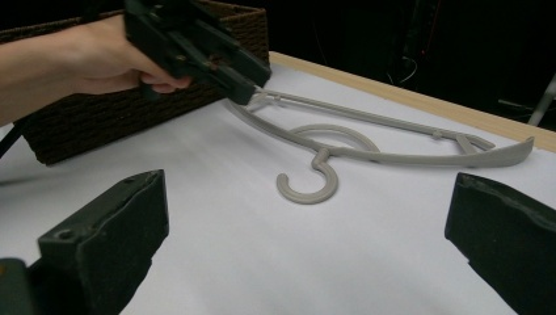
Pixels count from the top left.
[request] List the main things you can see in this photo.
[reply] Hanger, woven basket, hand, dark gripper parts, white tabletop
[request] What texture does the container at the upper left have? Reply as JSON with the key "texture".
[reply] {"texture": "woven"}
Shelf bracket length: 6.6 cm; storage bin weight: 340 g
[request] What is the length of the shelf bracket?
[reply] The shelf bracket is 6.6 cm long.
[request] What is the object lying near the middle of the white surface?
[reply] It is a grey clothes hanger.
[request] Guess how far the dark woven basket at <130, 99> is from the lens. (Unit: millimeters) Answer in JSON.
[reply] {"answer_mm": 390}
